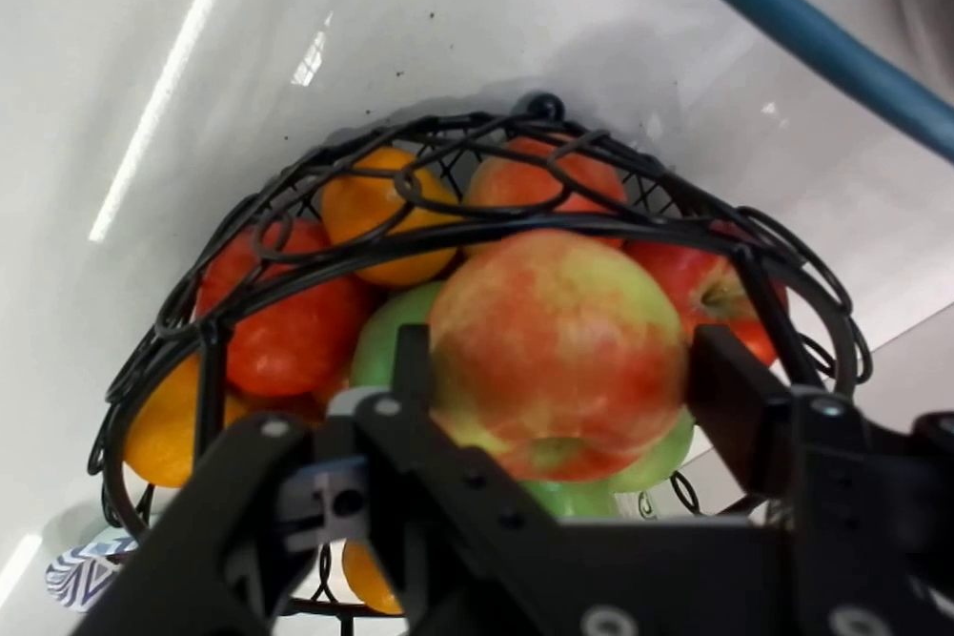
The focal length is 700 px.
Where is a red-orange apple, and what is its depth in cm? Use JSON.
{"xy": [558, 348], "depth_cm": 15.2}
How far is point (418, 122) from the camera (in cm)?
25.6
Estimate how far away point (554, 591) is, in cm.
7.3
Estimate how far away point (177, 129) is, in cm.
27.1
